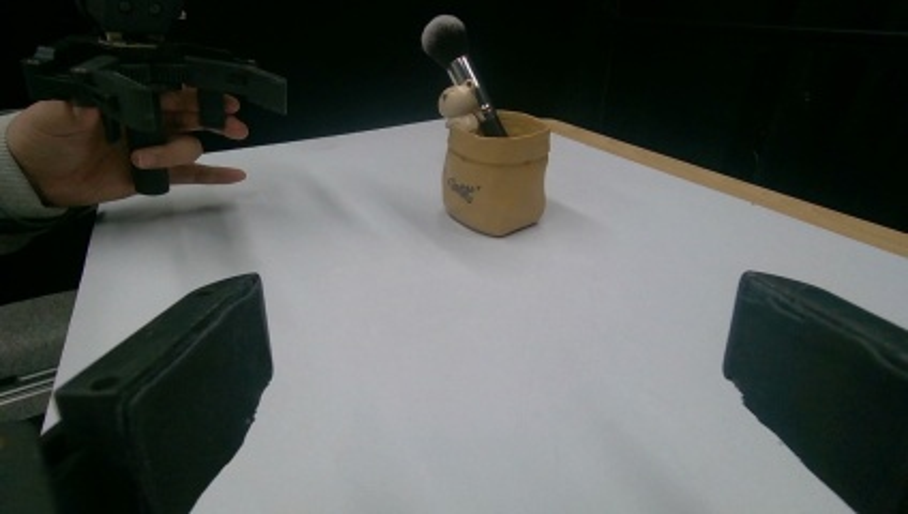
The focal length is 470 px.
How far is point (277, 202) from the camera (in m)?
0.411
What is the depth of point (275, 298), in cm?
28.6
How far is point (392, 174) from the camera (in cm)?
47.1
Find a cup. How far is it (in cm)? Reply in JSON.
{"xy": [493, 176], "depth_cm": 33.3}
